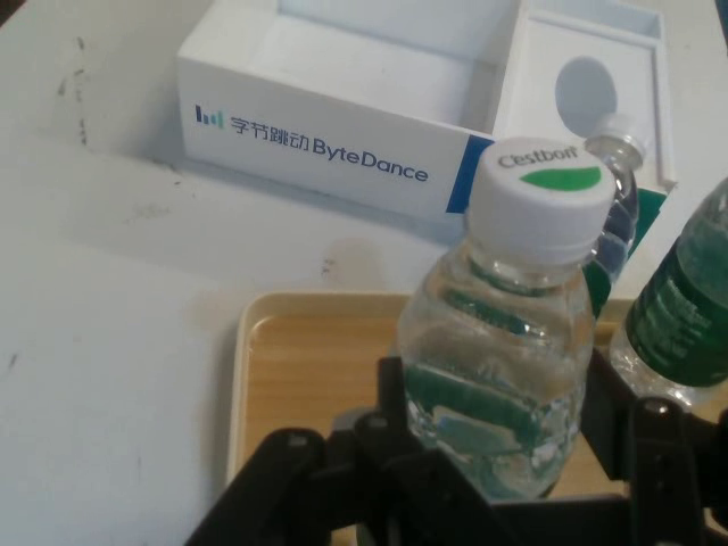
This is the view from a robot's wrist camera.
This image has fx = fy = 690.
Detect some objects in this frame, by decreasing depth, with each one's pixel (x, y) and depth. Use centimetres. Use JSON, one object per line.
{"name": "white box", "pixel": [393, 105], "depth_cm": 52.7}
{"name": "white box", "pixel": [571, 64], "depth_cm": 46.6}
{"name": "wooden tray", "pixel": [303, 360], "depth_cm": 37.5}

